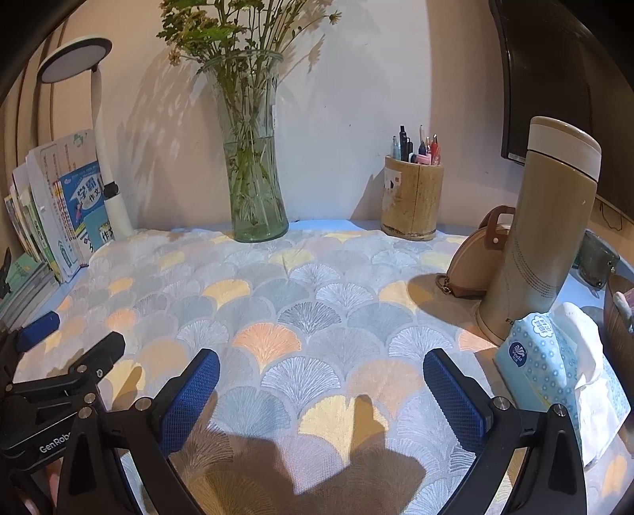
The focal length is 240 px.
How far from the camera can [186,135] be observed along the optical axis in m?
0.346

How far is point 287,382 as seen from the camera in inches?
6.70

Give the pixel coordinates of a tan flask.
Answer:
(543, 237)

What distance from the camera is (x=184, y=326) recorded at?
8.55 inches

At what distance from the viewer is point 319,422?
0.143m

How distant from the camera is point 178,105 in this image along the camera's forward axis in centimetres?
30.8

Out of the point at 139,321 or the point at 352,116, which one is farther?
the point at 352,116

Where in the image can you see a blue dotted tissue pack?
[543, 356]

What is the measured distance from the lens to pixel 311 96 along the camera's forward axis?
1.013 ft

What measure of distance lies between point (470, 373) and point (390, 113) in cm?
38.0

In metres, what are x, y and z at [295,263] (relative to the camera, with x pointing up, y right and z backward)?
(0.022, -0.030, -0.301)

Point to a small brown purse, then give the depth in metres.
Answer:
(475, 258), 0.208 metres

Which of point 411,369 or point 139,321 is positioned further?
point 139,321

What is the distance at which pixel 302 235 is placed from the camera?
371 millimetres

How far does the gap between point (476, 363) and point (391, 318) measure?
9.0 cm

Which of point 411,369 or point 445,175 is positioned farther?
point 445,175

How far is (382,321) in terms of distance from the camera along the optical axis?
0.711 ft

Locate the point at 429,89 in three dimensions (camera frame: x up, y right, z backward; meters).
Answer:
(0.316, 0.181, -0.279)

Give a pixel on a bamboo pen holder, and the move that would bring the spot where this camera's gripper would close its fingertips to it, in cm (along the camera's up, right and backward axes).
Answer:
(412, 197), offset (15.4, 13.0, -18.3)

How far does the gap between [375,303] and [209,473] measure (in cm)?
20.6

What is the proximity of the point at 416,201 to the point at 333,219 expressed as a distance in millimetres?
166
